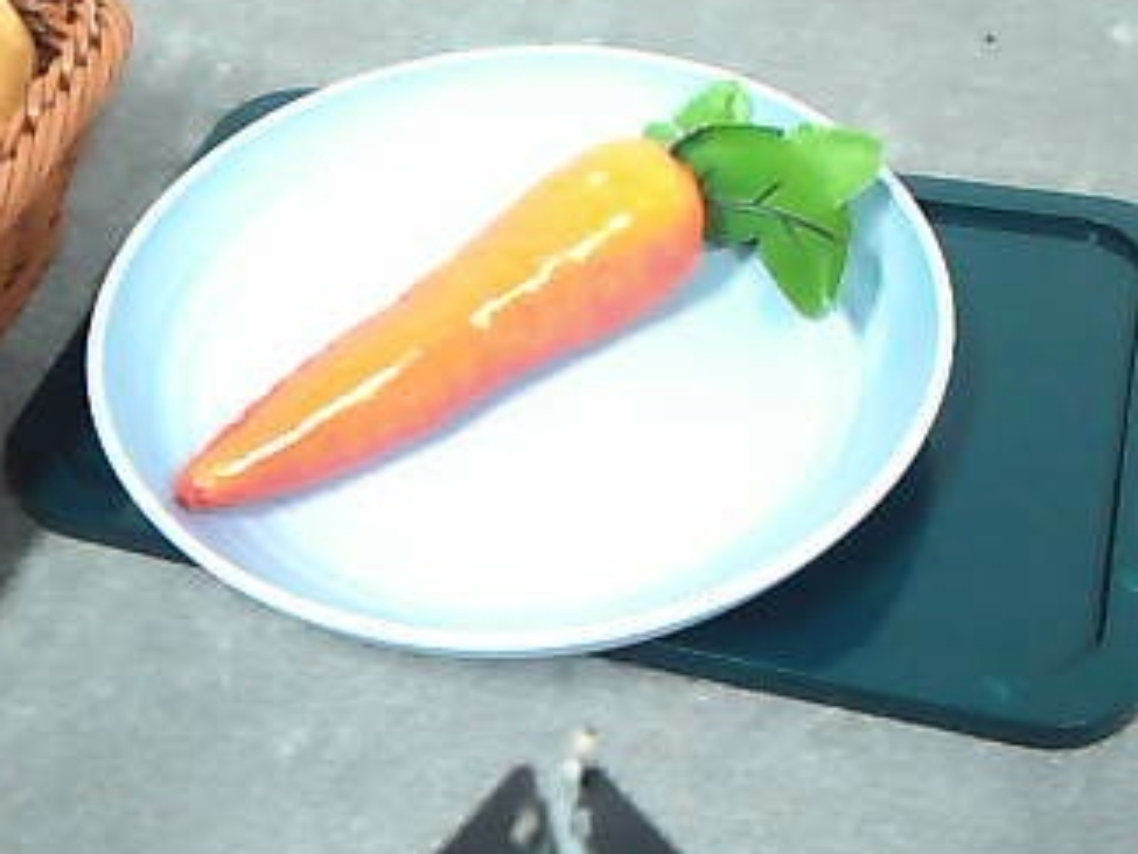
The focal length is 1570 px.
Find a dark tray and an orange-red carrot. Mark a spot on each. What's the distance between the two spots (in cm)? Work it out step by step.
Dark tray: pixel (996, 603), depth: about 33.4 cm
Orange-red carrot: pixel (607, 236), depth: about 36.0 cm
Difference in the image plane: about 11.6 cm
Depth difference = 36.0 - 33.4 = 2.6 cm
Total distance = sqrt(difference in the image plane^2 + depth difference^2) = sqrt(11.6^2 + 2.6^2) = 11.9 cm
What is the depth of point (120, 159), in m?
0.453
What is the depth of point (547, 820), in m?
0.116
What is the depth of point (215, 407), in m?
0.367
